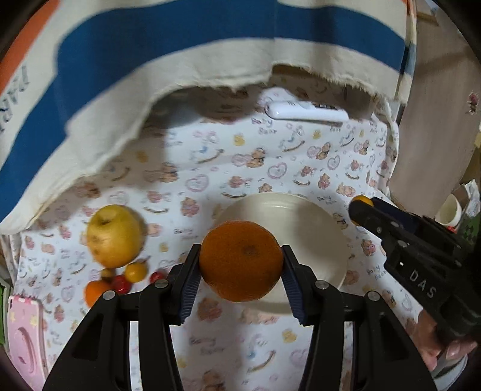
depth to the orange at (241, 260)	8.9 cm.
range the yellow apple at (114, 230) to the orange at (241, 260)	19.3 cm.
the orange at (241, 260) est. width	4.6 cm.
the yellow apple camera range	19.5 cm.
